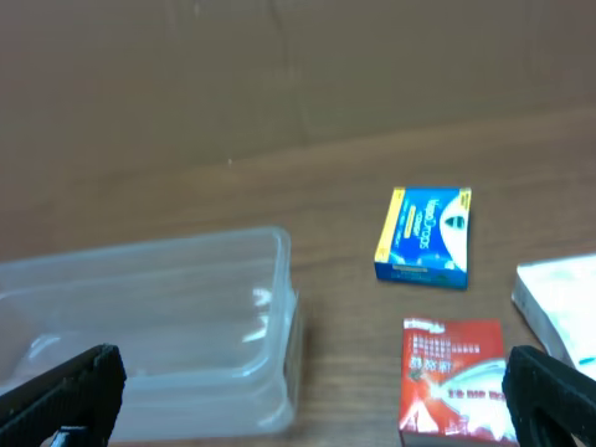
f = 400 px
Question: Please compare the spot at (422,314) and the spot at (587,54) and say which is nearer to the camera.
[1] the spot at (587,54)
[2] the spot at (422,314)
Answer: [2]

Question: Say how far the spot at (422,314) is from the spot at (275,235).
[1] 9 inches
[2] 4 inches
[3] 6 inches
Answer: [3]

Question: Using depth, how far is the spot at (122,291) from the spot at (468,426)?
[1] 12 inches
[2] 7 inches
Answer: [1]

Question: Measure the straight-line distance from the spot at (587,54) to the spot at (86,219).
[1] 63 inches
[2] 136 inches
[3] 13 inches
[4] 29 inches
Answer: [4]

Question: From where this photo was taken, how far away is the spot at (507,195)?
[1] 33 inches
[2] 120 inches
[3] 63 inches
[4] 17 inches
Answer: [4]

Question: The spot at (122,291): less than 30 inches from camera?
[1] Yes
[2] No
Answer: [1]

